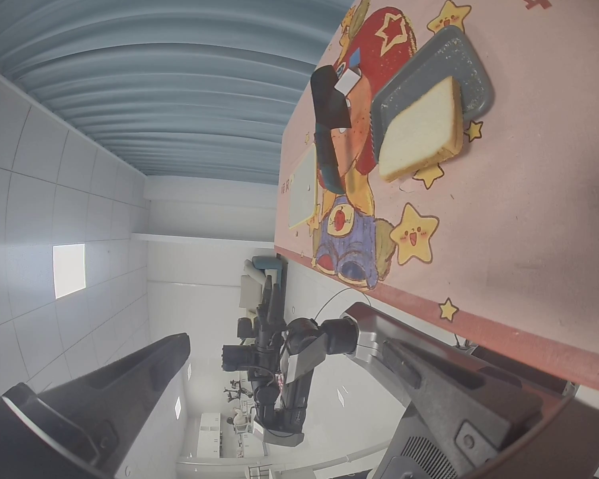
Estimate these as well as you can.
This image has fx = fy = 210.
### Farther one, the surface at column 239, row 159 or the surface at column 413, row 372?
Looks like the surface at column 239, row 159.

### Please identify which of the surface at column 160, row 174 and the surface at column 190, row 326 is nearest the camera.
Pretty sure it's the surface at column 160, row 174.

### Estimate the distance between the camera and the surface at column 144, row 296.
The camera is 12 ft from the surface at column 144, row 296.

### Does the surface at column 178, row 131 or the surface at column 276, row 265 sit farther from the camera?
The surface at column 276, row 265, by depth.

